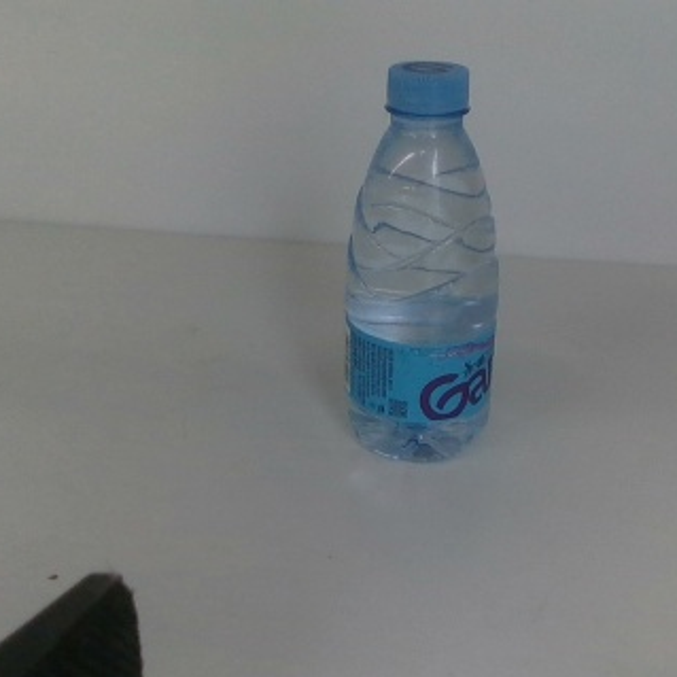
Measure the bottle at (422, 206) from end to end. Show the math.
True span: about 16.6 cm
Opposite edges: (422, 62), (422, 461)
Span in the image = 461 - 62 = 399 px
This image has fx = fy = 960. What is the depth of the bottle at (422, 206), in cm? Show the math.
Distance from the camera = focal length * true span / span in the image = 960 * 16.6 / 399 = 39.9 cm
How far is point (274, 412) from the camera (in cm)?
46.1
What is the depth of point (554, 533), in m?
0.387
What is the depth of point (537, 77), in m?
0.579
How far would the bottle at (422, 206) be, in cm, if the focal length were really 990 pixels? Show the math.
Distance from the camera = focal length * true span / span in the image = 990 * 16.6 / 399 = 41.2 cm
